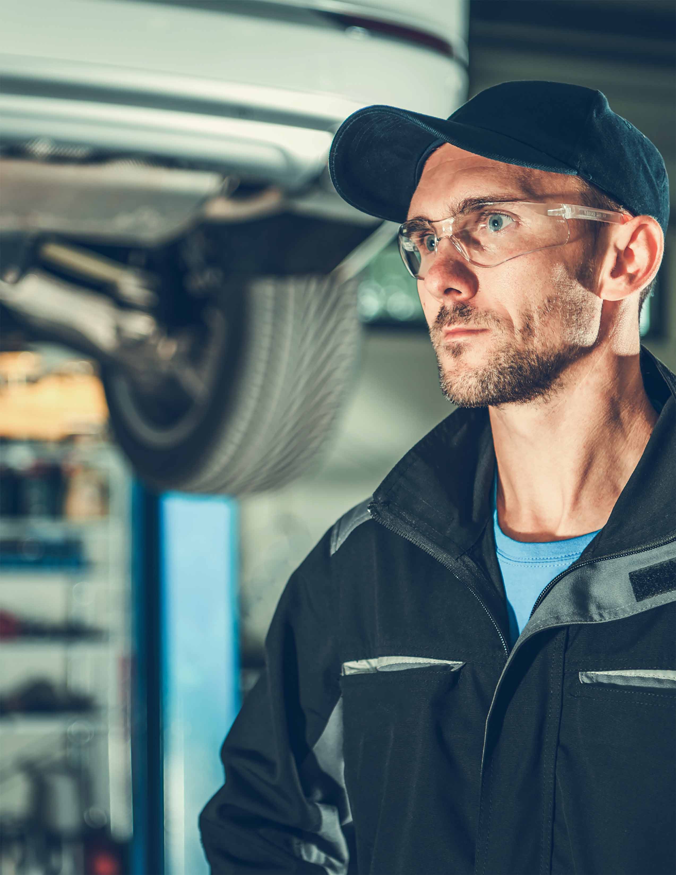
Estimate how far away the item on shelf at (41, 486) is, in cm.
413.7
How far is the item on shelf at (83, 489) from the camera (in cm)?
421.5
